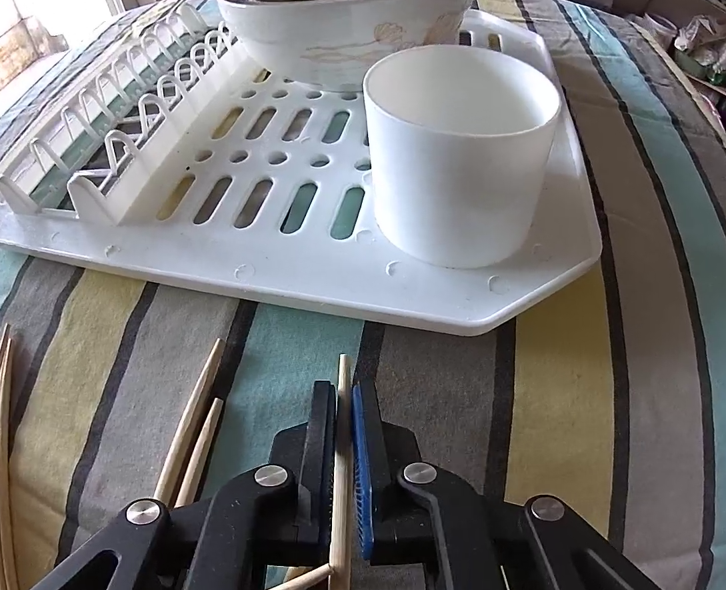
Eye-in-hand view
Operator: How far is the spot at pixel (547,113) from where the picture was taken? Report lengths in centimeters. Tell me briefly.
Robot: Relative to the camera, the spot at pixel (547,113) sits at a depth of 11.7cm.
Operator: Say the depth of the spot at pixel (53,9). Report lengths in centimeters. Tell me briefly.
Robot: Along the camera's viewing axis, the spot at pixel (53,9) is 156.1cm out.
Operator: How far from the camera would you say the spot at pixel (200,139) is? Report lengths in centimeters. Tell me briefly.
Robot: Relative to the camera, the spot at pixel (200,139) sits at a depth of 21.3cm.
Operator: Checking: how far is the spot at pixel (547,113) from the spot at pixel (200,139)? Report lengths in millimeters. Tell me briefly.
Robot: Straight-line distance, the spot at pixel (547,113) to the spot at pixel (200,139): 185mm.
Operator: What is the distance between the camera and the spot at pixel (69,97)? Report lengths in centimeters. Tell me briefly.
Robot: The depth of the spot at pixel (69,97) is 26.4cm.
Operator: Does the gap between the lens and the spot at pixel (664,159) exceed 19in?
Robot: nope
